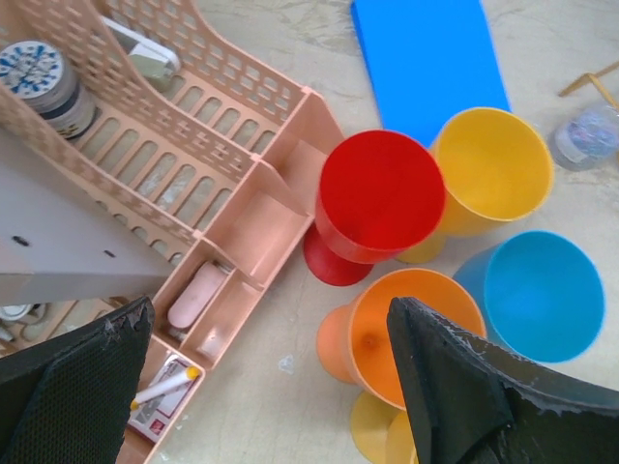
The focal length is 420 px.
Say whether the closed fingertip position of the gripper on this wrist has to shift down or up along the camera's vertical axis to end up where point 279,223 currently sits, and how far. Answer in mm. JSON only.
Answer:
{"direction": "up", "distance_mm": 34}

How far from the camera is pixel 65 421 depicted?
9.1 centimetres

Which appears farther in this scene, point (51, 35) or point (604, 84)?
point (604, 84)

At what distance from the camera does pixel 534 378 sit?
0.263 ft

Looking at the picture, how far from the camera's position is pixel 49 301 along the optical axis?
20.2 centimetres

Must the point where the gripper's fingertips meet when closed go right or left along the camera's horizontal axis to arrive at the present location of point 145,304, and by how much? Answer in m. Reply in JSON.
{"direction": "left", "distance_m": 0.046}

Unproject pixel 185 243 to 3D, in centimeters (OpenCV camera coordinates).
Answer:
(-11.9, 1.1, 39.5)

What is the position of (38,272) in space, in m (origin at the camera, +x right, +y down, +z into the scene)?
(-0.120, 0.018, 0.179)

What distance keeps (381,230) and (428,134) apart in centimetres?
18.8

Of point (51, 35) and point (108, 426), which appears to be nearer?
point (108, 426)

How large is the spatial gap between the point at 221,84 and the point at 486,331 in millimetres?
349

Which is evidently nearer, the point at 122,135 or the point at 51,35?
the point at 51,35

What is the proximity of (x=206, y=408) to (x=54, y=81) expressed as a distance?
1.038ft

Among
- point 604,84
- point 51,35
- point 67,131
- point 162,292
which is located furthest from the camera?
point 604,84

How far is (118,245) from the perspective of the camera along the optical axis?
1.026 ft

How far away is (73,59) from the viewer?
0.378 meters

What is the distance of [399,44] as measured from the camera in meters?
0.489

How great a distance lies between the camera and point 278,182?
0.358 m

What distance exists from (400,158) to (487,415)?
225mm

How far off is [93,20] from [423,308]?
31.1 cm

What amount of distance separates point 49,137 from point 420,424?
0.330 metres

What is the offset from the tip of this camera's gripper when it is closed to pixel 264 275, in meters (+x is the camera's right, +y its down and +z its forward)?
(-0.030, 0.013, 0.231)

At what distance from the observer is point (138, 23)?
42.3cm

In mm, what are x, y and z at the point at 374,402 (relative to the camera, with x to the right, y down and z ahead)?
(61, 159, 386)

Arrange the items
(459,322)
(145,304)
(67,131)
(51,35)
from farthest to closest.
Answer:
(67,131), (51,35), (459,322), (145,304)

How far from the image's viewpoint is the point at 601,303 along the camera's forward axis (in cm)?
26.5

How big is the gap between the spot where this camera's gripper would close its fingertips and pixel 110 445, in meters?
0.066
